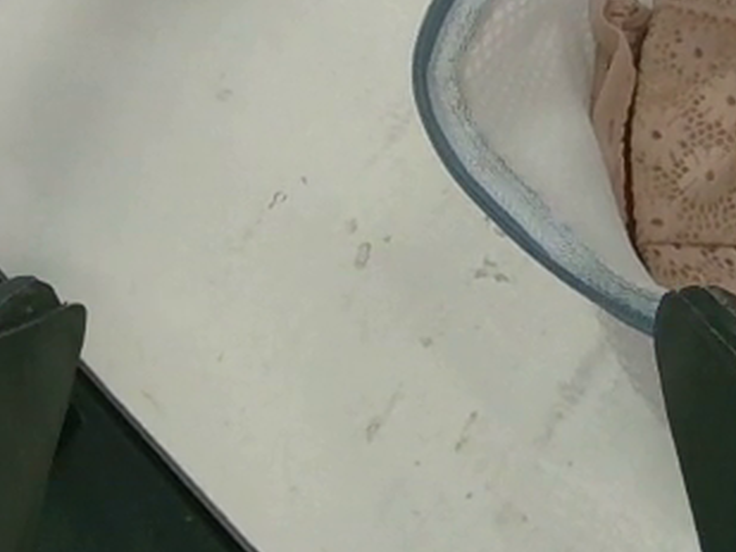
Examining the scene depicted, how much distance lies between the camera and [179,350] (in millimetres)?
443

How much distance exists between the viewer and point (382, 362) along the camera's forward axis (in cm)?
38.0

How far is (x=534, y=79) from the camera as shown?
0.812 ft

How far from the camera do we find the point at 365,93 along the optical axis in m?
0.45

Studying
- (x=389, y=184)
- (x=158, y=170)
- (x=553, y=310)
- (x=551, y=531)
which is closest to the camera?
(x=551, y=531)

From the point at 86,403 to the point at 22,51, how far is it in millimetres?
283

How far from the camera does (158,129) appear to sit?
522mm

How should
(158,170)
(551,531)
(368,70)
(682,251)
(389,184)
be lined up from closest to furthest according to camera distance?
(682,251) < (551,531) < (389,184) < (368,70) < (158,170)

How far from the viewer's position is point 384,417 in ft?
1.21

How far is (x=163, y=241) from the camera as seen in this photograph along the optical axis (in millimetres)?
480

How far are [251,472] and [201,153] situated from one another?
16.9cm

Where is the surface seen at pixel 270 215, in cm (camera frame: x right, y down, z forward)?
(-4.2, -2.7, 44.8)

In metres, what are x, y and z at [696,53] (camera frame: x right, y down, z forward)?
(0.089, -0.061, 0.275)

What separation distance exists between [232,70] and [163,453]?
0.633 ft

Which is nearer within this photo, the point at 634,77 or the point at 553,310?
the point at 634,77

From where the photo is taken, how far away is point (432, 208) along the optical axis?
0.40 meters

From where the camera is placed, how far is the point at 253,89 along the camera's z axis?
49.3 centimetres

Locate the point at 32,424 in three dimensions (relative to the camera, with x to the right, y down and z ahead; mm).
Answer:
(-44, 19, 137)

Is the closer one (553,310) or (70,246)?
(553,310)

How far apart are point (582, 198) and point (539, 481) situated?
12.7 centimetres

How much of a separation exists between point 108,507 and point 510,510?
6.97 inches

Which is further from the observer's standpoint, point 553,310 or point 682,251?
point 553,310

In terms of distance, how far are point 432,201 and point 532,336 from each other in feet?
0.25
